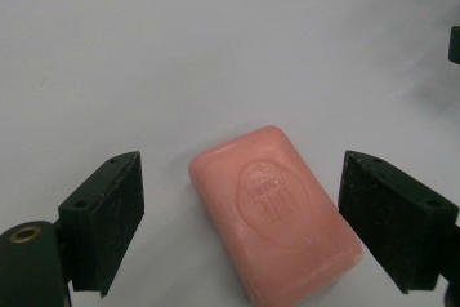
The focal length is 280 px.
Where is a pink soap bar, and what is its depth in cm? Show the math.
Location: (293, 244)
Edge pixels: (239, 137), (314, 291)
Span in pixels = √((314 − 239)² + (291 − 137)²) = 171 px
True span ≈ 7.6 cm
Distance from the camera = focal length × true span ÷ span in pixels = 280 × 7.6 ÷ 171 = 12.4 cm
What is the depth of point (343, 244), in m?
0.119
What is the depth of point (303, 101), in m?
0.187
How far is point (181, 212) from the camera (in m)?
0.151
